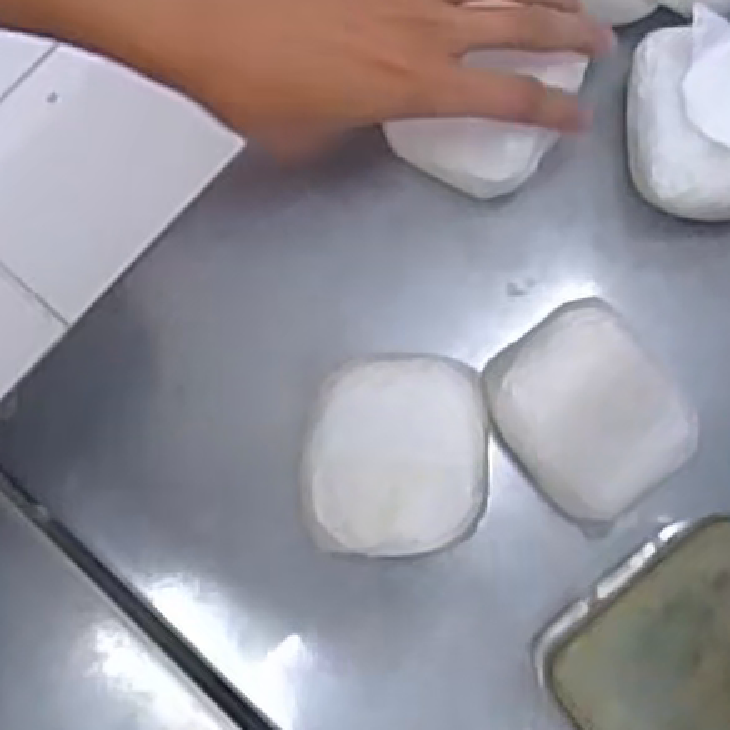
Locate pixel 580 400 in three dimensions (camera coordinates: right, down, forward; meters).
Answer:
(0.086, 0.014, 0.486)

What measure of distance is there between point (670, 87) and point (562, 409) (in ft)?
0.472

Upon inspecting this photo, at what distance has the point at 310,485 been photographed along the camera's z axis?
49.5 cm

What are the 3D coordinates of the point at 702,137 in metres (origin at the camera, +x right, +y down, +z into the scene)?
(0.140, -0.094, 0.491)

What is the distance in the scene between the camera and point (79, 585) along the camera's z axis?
1.762 feet

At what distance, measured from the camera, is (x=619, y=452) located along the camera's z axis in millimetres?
484

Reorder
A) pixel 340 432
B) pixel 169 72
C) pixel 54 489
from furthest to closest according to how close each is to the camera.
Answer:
pixel 54 489 → pixel 340 432 → pixel 169 72

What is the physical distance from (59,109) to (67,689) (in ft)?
3.416

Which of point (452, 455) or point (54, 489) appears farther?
point (54, 489)

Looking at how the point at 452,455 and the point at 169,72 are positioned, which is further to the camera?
the point at 452,455

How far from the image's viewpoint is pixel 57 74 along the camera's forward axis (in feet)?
4.674

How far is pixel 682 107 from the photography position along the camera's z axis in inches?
19.51

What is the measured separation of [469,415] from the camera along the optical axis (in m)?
0.490

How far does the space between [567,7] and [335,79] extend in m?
0.107

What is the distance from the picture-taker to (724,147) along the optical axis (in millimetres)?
491

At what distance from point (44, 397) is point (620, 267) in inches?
10.31

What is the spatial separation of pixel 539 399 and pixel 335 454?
0.276ft

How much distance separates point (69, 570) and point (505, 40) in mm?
291

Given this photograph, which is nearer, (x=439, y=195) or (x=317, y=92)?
(x=317, y=92)

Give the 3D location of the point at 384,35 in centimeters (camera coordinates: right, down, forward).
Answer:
(0.7, -12.4, 44.5)

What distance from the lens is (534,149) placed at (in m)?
0.501

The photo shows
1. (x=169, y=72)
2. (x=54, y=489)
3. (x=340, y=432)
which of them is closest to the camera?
(x=169, y=72)

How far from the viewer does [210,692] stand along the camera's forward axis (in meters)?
0.530
